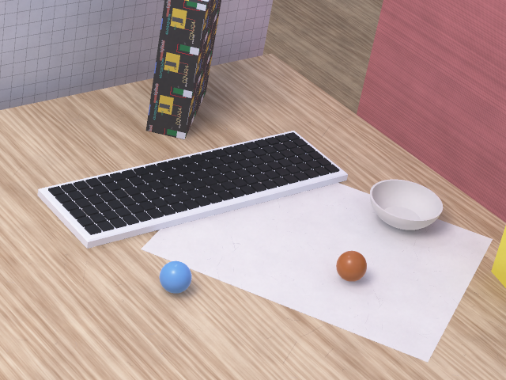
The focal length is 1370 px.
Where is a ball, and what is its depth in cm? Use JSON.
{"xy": [175, 277], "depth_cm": 166.5}
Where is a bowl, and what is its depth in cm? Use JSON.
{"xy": [405, 204], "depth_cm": 194.2}
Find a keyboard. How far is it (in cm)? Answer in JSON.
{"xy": [189, 188], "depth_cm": 186.7}
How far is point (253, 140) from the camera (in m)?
2.01
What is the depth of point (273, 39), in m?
3.97
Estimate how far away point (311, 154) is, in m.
2.00
